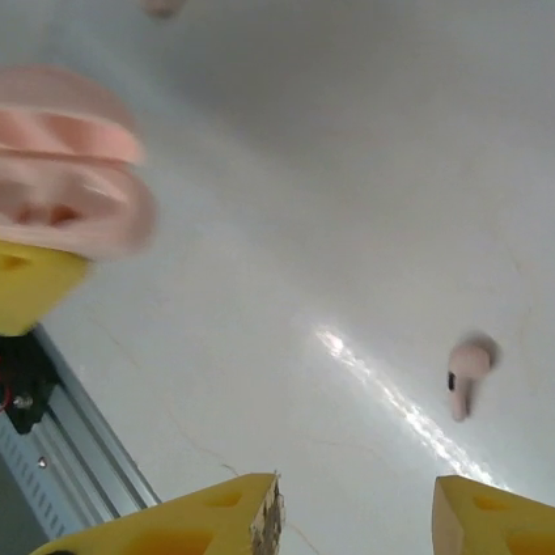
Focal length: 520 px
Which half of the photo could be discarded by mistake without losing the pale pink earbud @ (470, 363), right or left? Left
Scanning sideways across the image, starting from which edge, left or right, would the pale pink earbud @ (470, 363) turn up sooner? Right
